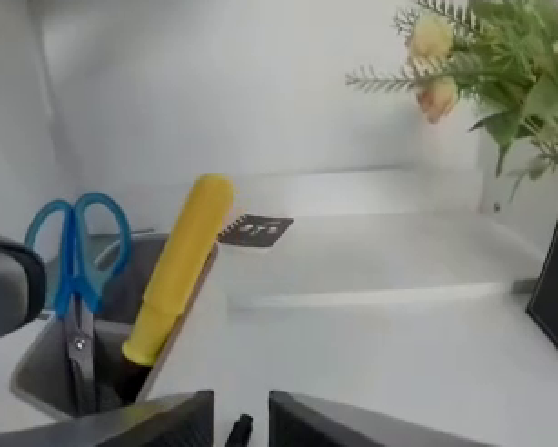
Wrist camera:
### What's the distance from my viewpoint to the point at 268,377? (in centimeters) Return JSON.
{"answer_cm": 16.9}

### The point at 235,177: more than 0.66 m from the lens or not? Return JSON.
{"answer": false}

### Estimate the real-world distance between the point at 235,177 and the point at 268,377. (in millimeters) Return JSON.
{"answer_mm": 320}

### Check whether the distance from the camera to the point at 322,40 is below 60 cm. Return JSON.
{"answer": true}

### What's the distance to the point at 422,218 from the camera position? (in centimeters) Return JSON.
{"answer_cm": 39.0}

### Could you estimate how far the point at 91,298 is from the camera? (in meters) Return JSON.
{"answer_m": 0.129}

